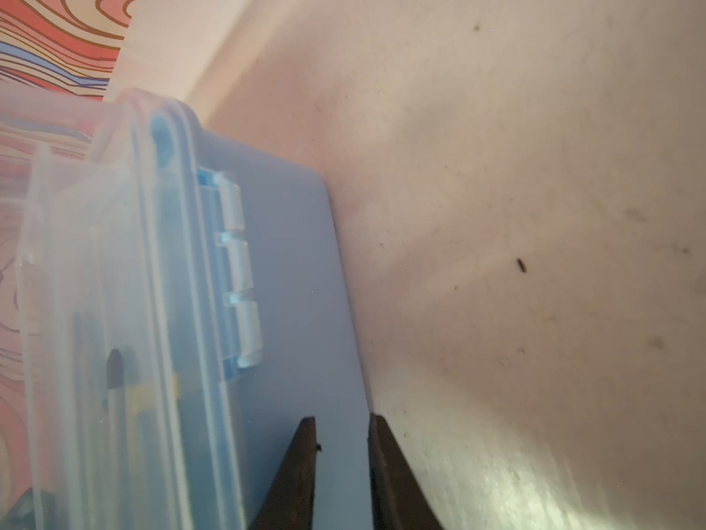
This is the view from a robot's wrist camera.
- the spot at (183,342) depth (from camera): 7.9 cm
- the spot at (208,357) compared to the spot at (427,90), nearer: The spot at (208,357)
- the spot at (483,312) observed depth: 10.4 cm
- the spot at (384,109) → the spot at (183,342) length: 10.9 cm
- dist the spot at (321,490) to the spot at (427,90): 13.8 cm
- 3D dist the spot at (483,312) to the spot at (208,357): 8.8 cm
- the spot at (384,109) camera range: 12.3 cm
